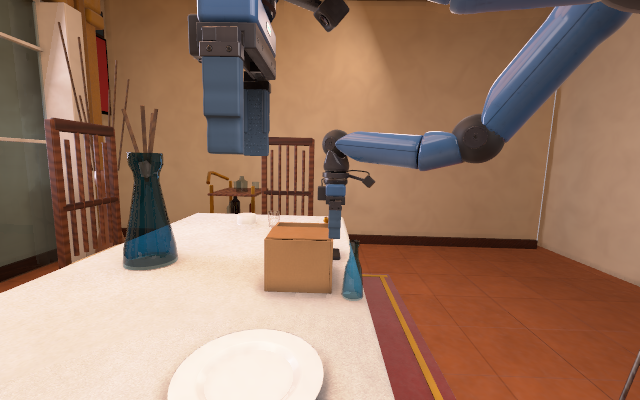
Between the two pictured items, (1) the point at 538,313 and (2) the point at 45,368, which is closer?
(2) the point at 45,368

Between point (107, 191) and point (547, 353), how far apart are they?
9.773 ft

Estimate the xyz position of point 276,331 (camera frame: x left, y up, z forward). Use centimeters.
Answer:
(9.5, -28.7, 63.8)

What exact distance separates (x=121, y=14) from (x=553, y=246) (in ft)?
21.20

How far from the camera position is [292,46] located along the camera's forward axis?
3.81 metres

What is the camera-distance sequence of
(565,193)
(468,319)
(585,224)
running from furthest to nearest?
(565,193) → (585,224) → (468,319)

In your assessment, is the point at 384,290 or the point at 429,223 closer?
the point at 384,290

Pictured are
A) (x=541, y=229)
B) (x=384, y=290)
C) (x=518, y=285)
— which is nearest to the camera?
(x=384, y=290)

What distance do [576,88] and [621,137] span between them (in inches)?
36.33

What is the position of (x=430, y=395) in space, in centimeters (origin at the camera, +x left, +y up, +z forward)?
(-53.8, -95.1, 142.3)

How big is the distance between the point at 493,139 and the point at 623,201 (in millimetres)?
3728

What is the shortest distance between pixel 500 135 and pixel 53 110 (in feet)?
12.35

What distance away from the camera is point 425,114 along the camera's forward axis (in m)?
3.89

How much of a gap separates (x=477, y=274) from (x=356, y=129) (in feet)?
7.40

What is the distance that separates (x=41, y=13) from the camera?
270.2cm

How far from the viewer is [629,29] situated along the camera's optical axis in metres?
2.99

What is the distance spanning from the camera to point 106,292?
0.84 metres

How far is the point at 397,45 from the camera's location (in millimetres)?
3781

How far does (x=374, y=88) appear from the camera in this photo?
12.661 ft

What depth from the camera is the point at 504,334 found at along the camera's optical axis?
6.495 feet

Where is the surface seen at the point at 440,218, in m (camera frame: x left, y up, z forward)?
(-1.678, -0.258, 4.072)

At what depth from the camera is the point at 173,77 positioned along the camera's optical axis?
3900 millimetres

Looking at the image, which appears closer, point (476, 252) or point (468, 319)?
point (468, 319)
